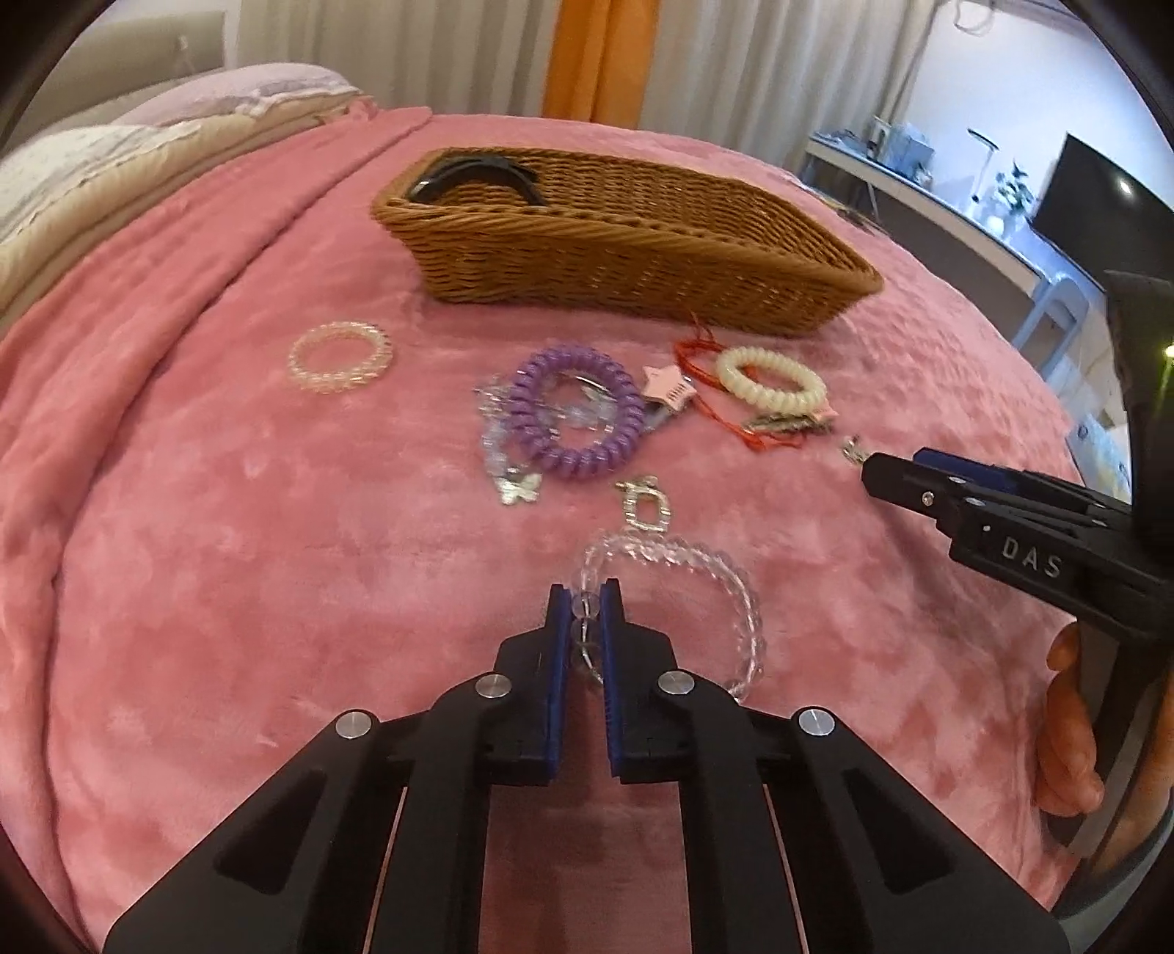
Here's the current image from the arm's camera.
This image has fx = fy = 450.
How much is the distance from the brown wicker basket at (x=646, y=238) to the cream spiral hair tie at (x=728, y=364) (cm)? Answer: Approx. 7.0 cm.
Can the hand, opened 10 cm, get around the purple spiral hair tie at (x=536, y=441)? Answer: Yes.
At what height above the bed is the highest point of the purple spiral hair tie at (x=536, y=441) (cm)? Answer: Approx. 1.5 cm.
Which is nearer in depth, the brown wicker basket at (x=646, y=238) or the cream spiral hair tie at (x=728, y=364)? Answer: The brown wicker basket.
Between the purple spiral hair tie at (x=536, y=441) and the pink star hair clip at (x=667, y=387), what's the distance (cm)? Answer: Approx. 6.3 cm.
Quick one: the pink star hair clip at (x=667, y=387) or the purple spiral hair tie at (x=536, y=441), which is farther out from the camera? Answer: The pink star hair clip.
